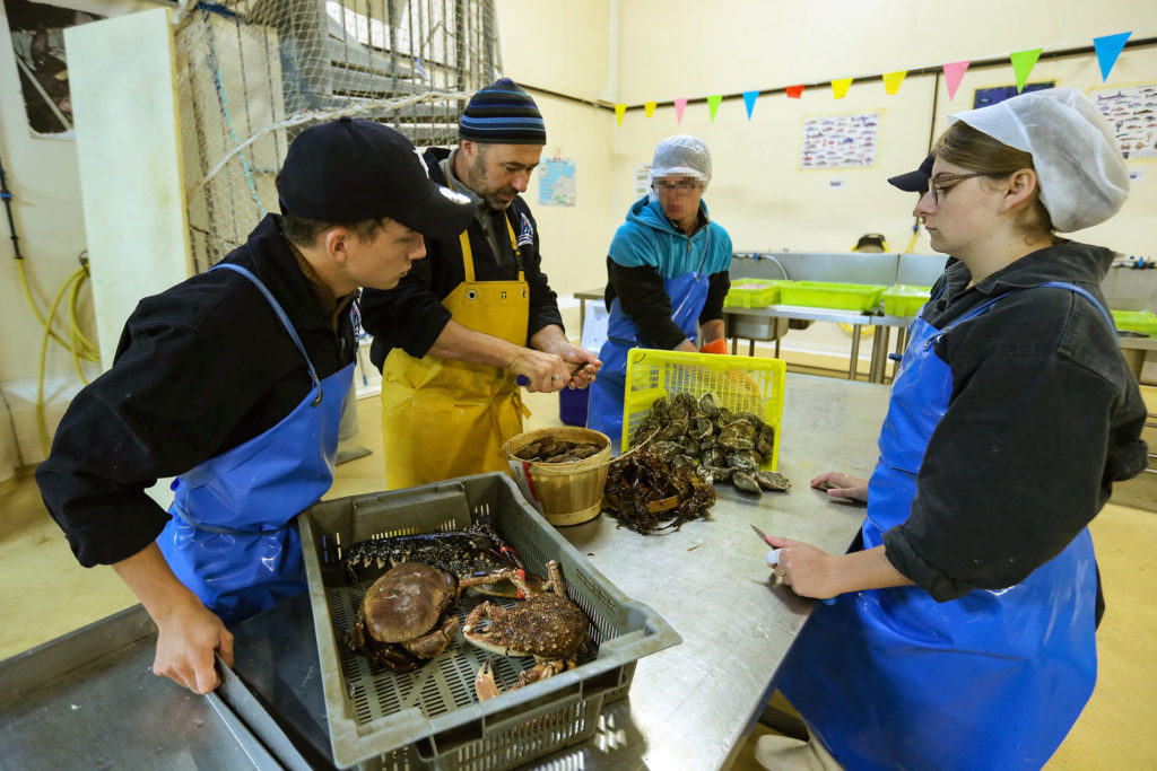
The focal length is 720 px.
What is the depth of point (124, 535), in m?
1.007
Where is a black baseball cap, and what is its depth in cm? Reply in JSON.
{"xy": [366, 181], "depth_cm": 111.6}
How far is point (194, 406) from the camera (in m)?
1.042
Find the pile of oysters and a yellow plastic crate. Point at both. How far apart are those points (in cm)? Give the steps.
Pile of oysters: at (711, 440), depth ≈ 174.6 cm
Yellow plastic crate: at (702, 379), depth ≈ 186.0 cm
Gap across the image ≈ 15.0 cm
Depth gap = 186.0 - 174.6 = 11.4 cm
Distance = √(gap across the image² + depth gap²) = √(15.0² + 11.4²) = 18.8 cm
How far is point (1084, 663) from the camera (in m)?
1.198
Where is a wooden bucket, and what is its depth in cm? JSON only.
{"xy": [562, 479], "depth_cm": 138.2}
